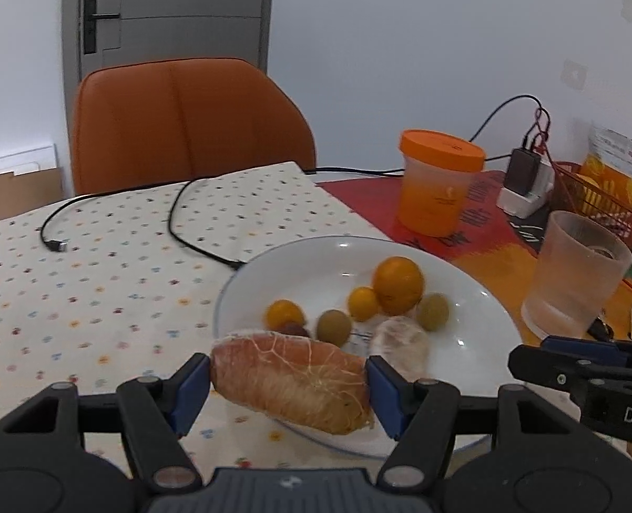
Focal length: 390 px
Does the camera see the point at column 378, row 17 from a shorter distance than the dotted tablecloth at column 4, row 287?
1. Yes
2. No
2
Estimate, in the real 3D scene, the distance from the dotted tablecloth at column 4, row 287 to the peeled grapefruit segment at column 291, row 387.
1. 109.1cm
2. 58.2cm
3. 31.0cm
3
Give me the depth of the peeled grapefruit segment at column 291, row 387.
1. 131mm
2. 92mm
1
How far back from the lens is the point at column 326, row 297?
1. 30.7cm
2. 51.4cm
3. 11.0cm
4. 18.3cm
1
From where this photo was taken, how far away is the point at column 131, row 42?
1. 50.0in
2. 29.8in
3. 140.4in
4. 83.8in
1
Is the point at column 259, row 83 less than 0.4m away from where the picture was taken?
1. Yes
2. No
2
